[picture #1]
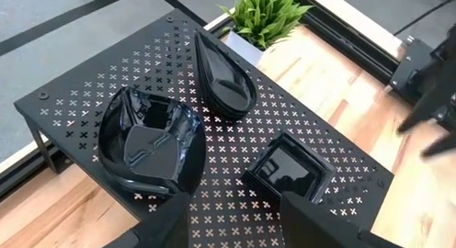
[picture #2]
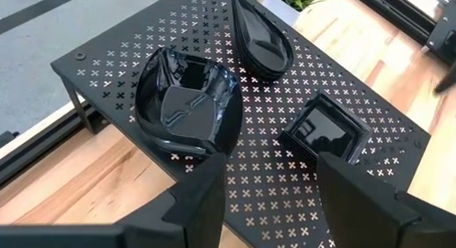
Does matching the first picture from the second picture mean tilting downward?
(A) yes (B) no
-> B
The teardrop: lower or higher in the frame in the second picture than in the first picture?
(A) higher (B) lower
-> A
